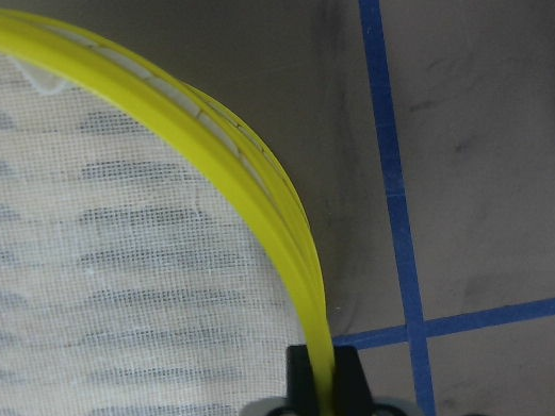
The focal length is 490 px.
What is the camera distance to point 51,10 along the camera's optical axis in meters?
0.233

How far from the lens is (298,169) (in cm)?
25.0

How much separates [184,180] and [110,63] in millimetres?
47

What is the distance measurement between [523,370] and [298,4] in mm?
231

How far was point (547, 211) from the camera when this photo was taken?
0.255 m

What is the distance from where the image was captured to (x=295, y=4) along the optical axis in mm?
233

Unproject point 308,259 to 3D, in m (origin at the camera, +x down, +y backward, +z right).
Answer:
(0.016, -0.150, 0.009)

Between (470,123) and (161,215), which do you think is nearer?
(161,215)

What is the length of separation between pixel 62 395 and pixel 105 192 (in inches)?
3.05

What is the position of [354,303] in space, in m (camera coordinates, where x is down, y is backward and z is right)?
(0.051, -0.265, 0.041)

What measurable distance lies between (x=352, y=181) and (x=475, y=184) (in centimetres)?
6.4

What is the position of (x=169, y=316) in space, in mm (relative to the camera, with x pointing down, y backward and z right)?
(38, -175, -38)

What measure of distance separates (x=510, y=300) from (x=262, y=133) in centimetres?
16.1

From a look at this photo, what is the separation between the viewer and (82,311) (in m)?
0.176

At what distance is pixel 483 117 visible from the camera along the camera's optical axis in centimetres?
24.5

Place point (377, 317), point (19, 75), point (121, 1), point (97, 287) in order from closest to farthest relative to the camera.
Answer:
point (19, 75)
point (97, 287)
point (121, 1)
point (377, 317)

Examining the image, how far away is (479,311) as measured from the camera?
266 mm

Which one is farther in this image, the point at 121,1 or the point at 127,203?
the point at 121,1

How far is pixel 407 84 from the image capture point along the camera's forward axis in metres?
0.241

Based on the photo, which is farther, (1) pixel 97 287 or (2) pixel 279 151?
(2) pixel 279 151

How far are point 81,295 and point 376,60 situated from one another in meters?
0.169

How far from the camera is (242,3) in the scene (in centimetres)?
23.3

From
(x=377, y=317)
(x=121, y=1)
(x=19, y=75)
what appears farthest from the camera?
(x=377, y=317)
